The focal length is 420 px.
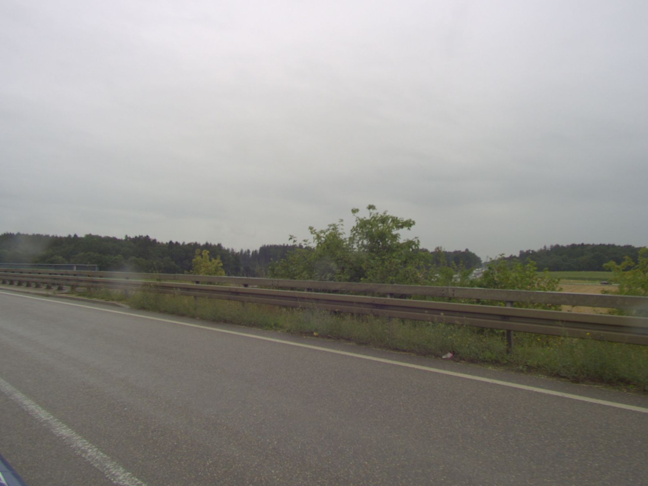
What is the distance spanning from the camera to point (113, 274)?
14.1 m

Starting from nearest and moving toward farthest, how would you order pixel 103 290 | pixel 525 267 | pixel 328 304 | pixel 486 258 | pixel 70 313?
pixel 328 304
pixel 525 267
pixel 486 258
pixel 70 313
pixel 103 290

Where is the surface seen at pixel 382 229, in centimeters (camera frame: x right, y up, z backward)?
(172, 39, -1249)

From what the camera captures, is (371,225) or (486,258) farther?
(371,225)

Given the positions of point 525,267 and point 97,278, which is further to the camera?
point 97,278

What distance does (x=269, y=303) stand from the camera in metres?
8.82

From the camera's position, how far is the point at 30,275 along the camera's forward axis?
65.1 feet

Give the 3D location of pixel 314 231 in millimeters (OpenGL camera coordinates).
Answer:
(-297, 345, -13117)

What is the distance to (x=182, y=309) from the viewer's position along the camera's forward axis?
997 cm

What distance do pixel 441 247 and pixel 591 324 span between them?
476 cm

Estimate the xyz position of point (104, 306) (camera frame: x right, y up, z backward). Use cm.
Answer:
(-660, -185, -1259)

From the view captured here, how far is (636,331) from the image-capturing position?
479 cm

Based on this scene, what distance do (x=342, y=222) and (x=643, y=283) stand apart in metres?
7.43

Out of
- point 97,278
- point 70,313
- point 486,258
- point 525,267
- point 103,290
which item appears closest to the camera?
point 525,267

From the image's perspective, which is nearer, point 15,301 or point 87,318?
point 87,318

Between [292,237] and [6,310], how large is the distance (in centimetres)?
829

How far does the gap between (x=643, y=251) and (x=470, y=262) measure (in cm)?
314

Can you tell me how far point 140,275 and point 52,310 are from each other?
2453 mm

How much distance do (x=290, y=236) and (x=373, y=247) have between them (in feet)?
8.37

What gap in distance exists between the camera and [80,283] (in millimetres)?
15417

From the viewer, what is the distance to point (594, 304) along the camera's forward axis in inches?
209

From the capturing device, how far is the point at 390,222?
1319 centimetres

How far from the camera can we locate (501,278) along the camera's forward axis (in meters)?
9.01
